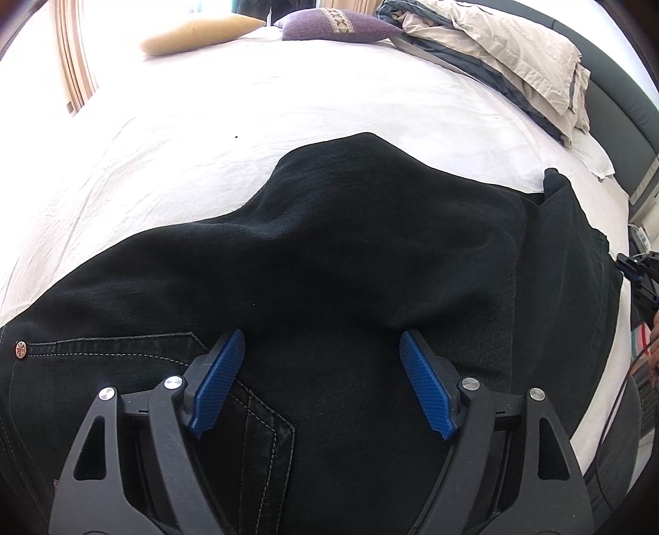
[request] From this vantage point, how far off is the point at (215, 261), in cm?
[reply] 11.6 cm
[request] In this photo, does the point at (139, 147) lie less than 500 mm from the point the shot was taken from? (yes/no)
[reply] yes
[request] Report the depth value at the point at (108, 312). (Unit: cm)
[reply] 9.7 cm
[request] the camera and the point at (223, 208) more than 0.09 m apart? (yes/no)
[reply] yes
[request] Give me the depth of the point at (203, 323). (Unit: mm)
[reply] 112 mm
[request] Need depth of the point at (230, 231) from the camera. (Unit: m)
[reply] 0.120 m
